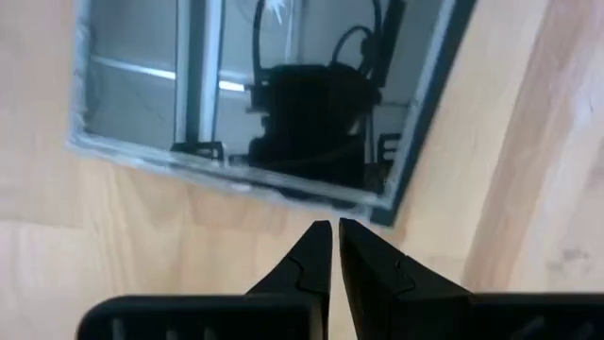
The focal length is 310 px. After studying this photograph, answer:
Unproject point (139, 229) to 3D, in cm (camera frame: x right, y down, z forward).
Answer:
(-7.4, 2.5, 13.7)

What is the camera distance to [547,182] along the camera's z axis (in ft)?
0.455

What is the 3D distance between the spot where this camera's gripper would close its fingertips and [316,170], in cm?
2.9

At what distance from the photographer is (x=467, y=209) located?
0.460 ft

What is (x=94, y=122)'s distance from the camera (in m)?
0.125

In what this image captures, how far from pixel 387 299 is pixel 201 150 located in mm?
95

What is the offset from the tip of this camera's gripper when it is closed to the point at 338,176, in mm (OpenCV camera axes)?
(4, -18, 21)

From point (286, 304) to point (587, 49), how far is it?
0.537ft

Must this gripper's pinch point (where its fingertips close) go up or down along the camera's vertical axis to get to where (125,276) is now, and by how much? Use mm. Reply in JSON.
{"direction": "down", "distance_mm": 29}

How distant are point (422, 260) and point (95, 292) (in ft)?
0.511

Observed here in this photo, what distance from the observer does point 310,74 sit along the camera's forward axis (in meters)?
0.119

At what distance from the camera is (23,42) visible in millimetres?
118

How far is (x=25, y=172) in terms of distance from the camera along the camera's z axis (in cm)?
12.9

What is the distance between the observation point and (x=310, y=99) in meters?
0.122

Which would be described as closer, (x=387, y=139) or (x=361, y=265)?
(x=361, y=265)

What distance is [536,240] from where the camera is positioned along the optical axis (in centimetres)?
14.6

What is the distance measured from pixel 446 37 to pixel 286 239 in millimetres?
108

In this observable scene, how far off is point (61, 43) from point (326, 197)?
0.399 ft

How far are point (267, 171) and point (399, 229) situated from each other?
0.066 meters

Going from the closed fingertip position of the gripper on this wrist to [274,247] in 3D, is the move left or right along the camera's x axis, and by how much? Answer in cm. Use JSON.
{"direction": "left", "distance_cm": 2.4}

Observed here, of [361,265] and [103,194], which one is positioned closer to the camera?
[361,265]

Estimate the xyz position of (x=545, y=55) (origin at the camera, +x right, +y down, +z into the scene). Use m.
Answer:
(0.100, -0.049, 0.125)

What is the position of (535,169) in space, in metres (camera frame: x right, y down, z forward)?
(0.105, -0.002, 0.137)

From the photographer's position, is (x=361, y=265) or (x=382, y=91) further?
(x=382, y=91)

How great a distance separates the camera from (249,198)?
0.436 ft
